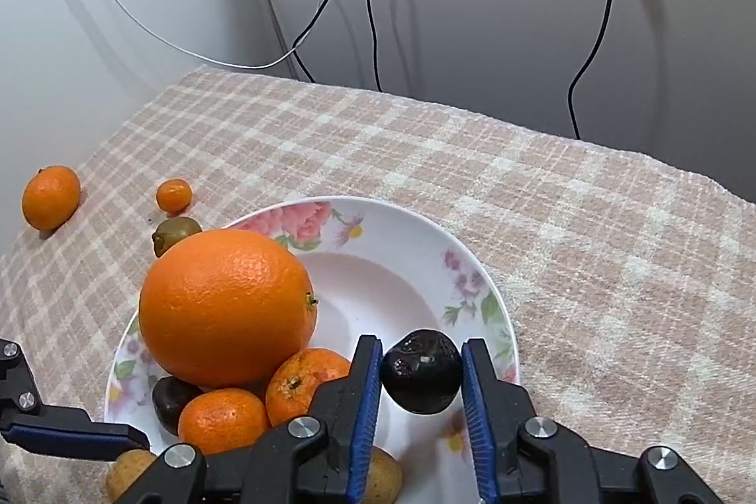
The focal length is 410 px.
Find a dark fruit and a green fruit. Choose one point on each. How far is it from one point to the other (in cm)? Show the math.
Dark fruit: pixel (422, 365), depth: about 11.1 cm
Green fruit: pixel (173, 230), depth: about 21.1 cm
Gap in the image plane: about 15.2 cm
Depth gap = 21.1 - 11.1 = 10.0 cm
Total distance = sqrt(gap in the image plane^2 + depth gap^2) = sqrt(15.2^2 + 10.0^2) = 18.2 cm
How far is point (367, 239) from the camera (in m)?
0.185
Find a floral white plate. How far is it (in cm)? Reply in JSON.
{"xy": [389, 275], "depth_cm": 17.7}
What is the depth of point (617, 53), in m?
0.311
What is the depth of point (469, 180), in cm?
23.3
